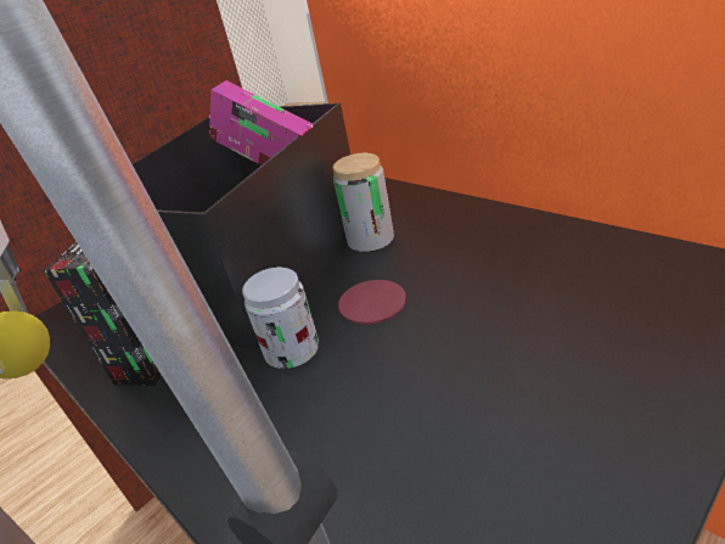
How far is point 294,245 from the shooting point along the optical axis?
80.5cm

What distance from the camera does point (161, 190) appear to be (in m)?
0.88

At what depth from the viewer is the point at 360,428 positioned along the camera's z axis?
0.60 metres

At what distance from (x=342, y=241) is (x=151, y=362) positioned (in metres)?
0.39

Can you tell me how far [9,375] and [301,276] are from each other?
42.5 centimetres

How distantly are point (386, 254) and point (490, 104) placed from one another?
0.37m

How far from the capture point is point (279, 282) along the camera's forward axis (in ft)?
2.15

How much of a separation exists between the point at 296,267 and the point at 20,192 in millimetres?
651

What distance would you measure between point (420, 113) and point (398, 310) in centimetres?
54.4

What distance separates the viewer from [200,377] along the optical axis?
0.28m

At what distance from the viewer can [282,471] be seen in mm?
328

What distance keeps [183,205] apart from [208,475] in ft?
1.69

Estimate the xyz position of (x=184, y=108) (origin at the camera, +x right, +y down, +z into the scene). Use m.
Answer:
(-0.428, -0.390, 1.248)

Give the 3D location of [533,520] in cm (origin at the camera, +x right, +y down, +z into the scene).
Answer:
(15.3, 22.3, 48.2)

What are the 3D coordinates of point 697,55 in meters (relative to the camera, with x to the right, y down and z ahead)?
(0.459, -0.297, 0.746)

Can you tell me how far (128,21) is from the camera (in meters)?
1.10

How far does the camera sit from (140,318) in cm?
25.8

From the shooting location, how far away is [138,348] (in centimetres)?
68.4
